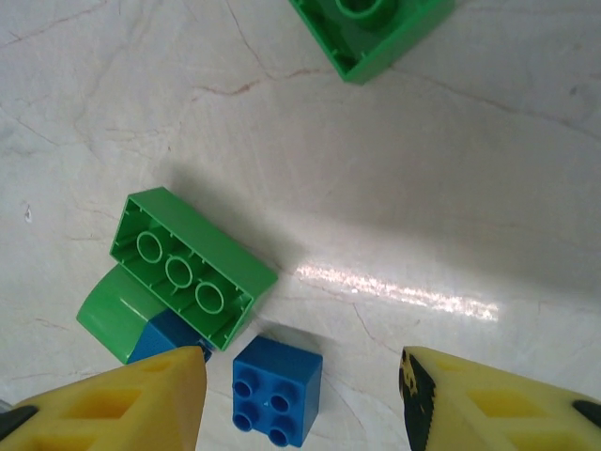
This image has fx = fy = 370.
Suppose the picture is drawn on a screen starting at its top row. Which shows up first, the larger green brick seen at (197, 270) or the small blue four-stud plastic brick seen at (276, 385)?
The larger green brick.
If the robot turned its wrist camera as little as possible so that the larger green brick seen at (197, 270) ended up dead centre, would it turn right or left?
Left.
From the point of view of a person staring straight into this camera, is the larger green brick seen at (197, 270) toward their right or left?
Right.
